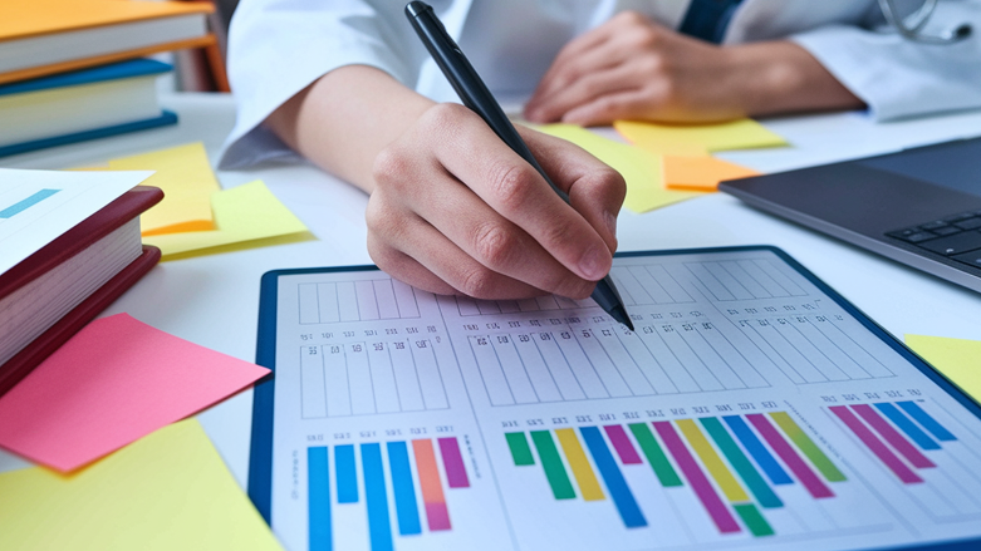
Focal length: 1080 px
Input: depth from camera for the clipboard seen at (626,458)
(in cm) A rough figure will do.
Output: The estimated depth of the clipboard seen at (626,458) from the camera is 26 cm.
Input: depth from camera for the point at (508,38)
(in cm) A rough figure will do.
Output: The estimated depth of the point at (508,38) from the camera is 66 cm.
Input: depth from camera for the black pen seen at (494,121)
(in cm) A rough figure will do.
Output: The estimated depth of the black pen seen at (494,121) from the camera is 35 cm.
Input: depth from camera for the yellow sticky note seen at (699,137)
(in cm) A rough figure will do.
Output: The estimated depth of the yellow sticky note seen at (699,137) from the camera is 53 cm.
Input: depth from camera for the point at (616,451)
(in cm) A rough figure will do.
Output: The estimated depth of the point at (616,451) from the camera is 26 cm.
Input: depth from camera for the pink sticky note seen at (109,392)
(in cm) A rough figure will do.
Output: The estimated depth of the pink sticky note seen at (109,392) from the camera is 29 cm.
